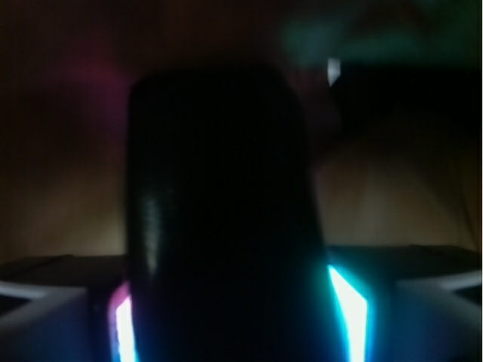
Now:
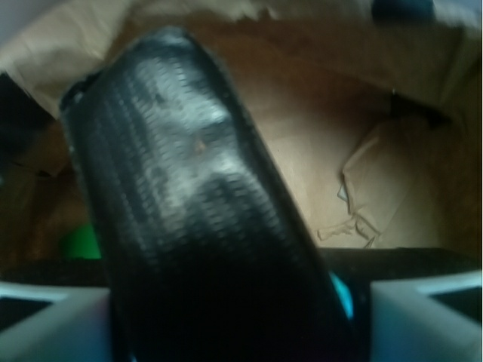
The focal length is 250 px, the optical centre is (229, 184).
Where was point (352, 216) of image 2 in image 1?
out of view
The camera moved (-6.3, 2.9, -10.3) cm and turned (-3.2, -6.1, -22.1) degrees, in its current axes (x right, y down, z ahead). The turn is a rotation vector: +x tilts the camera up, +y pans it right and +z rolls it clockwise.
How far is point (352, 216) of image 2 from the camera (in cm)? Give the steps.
Same point in image 1: out of view, so can't triangulate
Estimated depth ~ 15.6 cm
